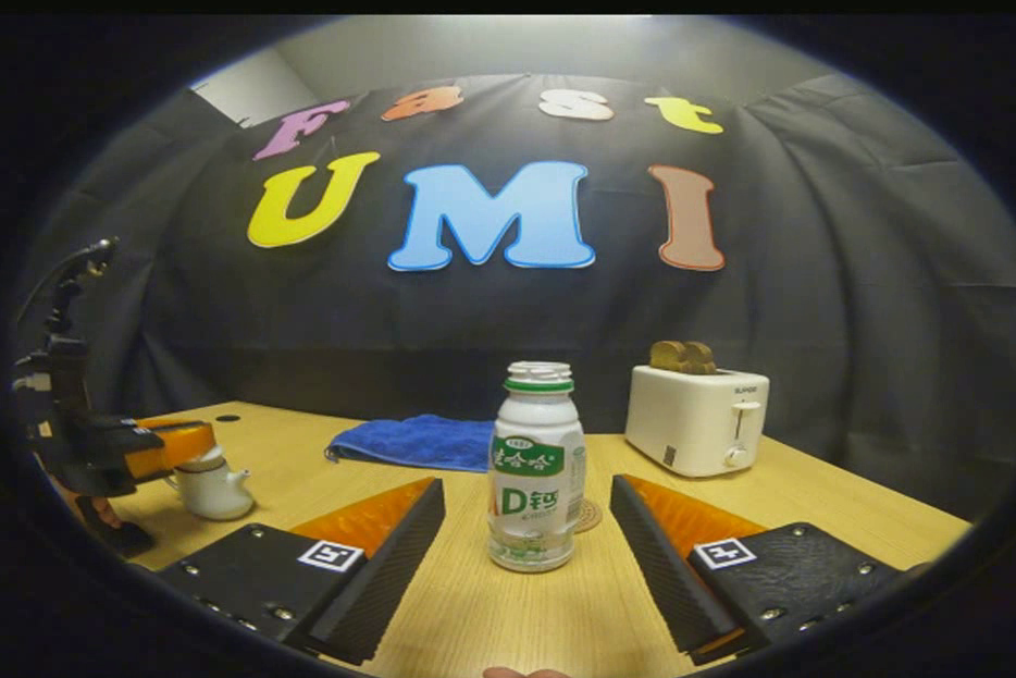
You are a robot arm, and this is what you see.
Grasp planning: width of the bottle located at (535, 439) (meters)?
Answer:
About 0.060 m across.
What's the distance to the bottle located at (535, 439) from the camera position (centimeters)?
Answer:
The bottle located at (535, 439) sits about 18.3 cm away.
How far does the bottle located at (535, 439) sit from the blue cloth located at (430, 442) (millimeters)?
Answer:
About 302 mm.
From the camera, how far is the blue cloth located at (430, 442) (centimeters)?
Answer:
Its depth is about 45.0 cm.
